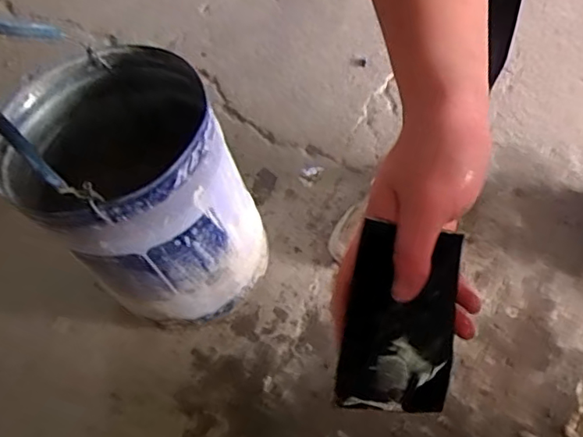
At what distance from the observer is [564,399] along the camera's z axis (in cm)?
77.1

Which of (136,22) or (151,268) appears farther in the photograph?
(136,22)

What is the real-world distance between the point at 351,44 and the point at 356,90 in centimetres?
12.9

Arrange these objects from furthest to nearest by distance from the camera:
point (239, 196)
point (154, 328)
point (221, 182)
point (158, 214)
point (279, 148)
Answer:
1. point (279, 148)
2. point (154, 328)
3. point (239, 196)
4. point (221, 182)
5. point (158, 214)

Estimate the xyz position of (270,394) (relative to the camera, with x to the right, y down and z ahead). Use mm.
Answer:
(-29, 269, 848)

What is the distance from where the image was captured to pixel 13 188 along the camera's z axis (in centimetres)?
77.5

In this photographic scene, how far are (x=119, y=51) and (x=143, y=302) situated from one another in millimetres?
356

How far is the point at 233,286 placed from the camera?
0.89 meters

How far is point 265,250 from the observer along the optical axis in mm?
968

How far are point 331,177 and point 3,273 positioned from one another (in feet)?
2.79

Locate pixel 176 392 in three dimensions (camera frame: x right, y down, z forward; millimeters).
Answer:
(-175, 274, 890)

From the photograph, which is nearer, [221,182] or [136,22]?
[221,182]

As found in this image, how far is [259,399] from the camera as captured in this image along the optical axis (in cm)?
84.7

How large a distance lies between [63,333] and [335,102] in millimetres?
662

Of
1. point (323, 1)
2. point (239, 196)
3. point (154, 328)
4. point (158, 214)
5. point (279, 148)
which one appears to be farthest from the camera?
point (323, 1)

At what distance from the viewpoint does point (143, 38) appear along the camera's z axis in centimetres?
137.8

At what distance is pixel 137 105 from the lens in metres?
0.82

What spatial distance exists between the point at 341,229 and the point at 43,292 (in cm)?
75.1

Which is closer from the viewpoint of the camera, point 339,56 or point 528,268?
point 528,268

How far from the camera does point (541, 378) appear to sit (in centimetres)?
79.7

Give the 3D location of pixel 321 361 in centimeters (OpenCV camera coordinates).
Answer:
(5.0, 22.4, 86.3)

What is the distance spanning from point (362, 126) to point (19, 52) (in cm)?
89.2

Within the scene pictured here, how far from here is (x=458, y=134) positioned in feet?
1.03
